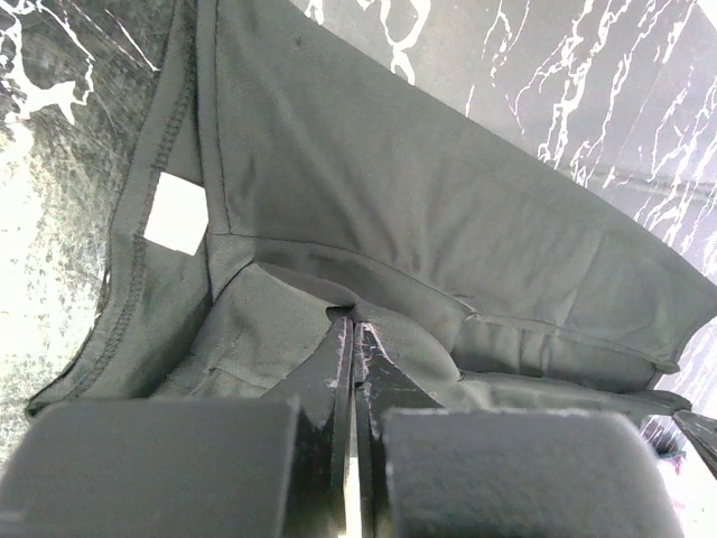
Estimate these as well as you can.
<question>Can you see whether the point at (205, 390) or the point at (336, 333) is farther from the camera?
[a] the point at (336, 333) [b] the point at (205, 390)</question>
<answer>[b] the point at (205, 390)</answer>
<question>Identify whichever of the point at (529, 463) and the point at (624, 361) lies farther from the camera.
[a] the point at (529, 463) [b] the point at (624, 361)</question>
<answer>[b] the point at (624, 361)</answer>
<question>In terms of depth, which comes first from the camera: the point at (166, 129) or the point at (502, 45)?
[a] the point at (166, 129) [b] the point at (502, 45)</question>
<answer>[a] the point at (166, 129)</answer>
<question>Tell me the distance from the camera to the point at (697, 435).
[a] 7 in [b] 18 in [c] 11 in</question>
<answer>[b] 18 in</answer>
